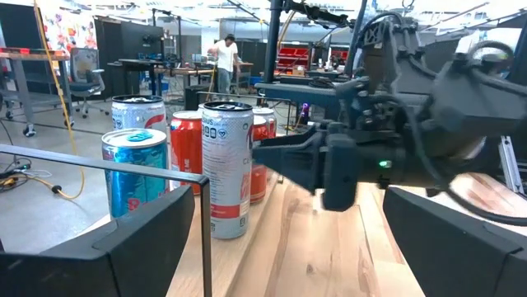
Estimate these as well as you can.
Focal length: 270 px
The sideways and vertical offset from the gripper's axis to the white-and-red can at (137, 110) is 148 millimeters left and 0 millimeters up.
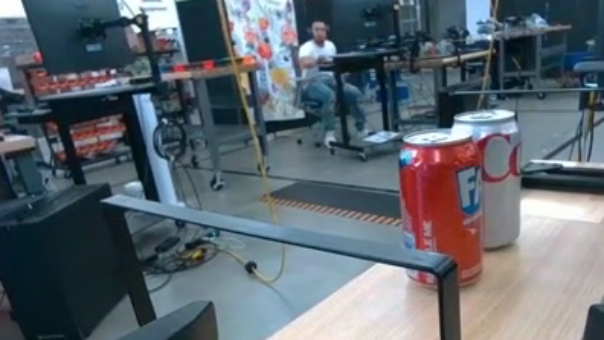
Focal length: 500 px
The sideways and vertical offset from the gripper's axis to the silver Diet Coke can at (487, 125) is 102 millimeters right and 0 millimeters up.
